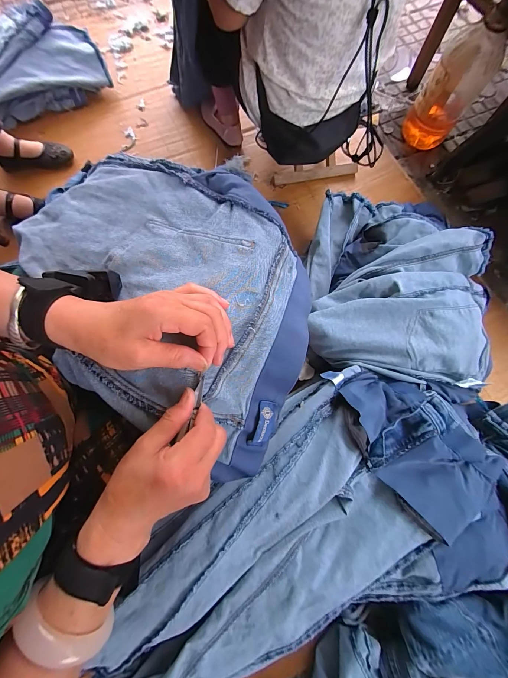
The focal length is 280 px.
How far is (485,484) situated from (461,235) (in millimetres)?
492

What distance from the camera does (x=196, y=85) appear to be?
34.12 inches

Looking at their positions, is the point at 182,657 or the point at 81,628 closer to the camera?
the point at 81,628

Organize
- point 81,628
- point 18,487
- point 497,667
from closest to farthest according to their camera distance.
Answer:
1. point 18,487
2. point 81,628
3. point 497,667

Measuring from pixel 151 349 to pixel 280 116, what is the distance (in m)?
0.695

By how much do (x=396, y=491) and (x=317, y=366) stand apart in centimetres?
31.7

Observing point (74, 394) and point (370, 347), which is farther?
point (370, 347)

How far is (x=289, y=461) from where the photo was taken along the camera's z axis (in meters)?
0.509

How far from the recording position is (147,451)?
0.827 ft

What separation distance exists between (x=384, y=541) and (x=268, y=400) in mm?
376

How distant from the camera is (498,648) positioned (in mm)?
482

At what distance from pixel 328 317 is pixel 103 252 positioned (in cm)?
43.9

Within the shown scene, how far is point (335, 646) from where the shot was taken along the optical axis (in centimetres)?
59.9

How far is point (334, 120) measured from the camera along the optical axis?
2.314 feet

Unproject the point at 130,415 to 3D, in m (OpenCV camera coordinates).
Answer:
(-0.127, 0.078, 0.291)

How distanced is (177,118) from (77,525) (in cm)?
118.6

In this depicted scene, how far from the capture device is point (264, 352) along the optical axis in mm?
309

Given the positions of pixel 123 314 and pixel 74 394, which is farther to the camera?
pixel 74 394

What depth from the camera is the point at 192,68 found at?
826 millimetres

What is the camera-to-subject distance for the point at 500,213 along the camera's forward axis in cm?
85.3

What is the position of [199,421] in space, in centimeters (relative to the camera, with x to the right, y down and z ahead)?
(-5.1, 7.8, 26.6)

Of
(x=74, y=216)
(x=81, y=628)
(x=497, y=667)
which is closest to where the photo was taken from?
(x=81, y=628)

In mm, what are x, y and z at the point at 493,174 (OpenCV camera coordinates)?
(693, -475, 820)
